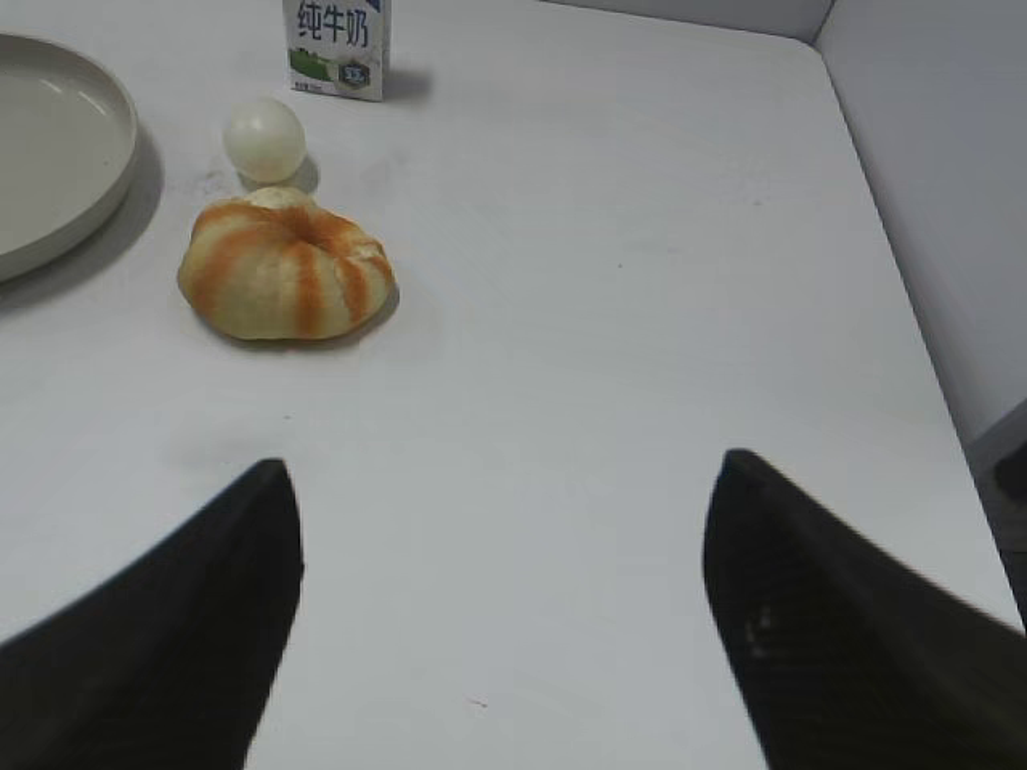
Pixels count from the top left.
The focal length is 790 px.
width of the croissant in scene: 10.2 centimeters
